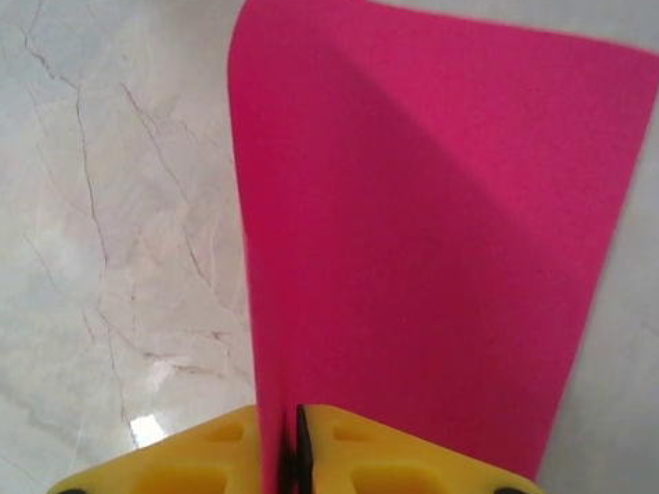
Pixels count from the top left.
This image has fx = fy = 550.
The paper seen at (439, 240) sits 115 mm from the camera.
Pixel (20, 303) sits 142 mm from the camera.
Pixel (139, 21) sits 160 mm from the camera.
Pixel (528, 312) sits 108 mm from the camera.
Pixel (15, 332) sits 140 mm from the camera.
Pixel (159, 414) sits 123 mm from the camera.
